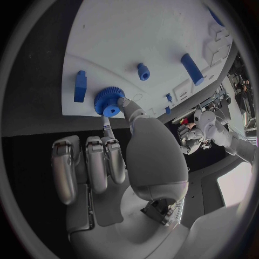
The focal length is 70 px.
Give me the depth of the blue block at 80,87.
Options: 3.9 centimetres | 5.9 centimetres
5.9 centimetres
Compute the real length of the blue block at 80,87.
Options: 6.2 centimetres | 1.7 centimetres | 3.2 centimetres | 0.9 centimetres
3.2 centimetres
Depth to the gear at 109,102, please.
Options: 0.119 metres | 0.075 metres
0.119 metres
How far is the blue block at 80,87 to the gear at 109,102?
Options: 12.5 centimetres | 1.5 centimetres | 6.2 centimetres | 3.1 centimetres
6.2 centimetres
